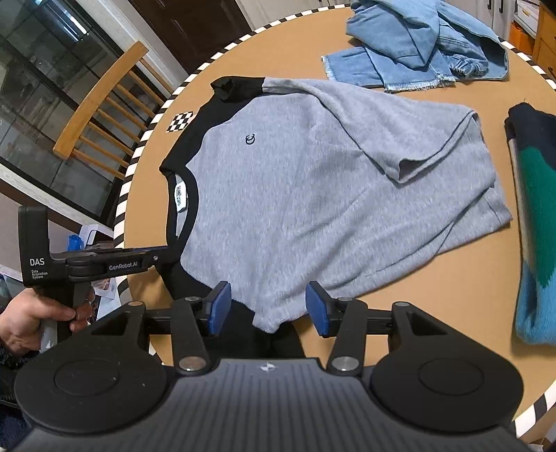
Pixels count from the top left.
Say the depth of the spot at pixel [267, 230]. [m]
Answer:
0.285 metres
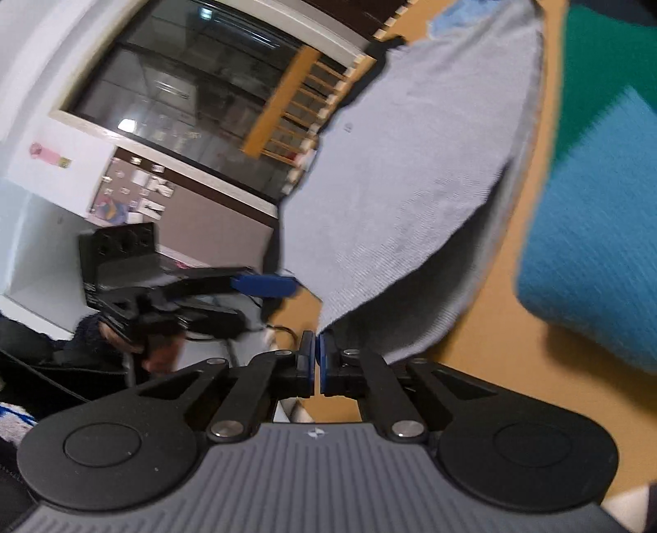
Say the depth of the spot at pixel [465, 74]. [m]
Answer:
0.217 metres
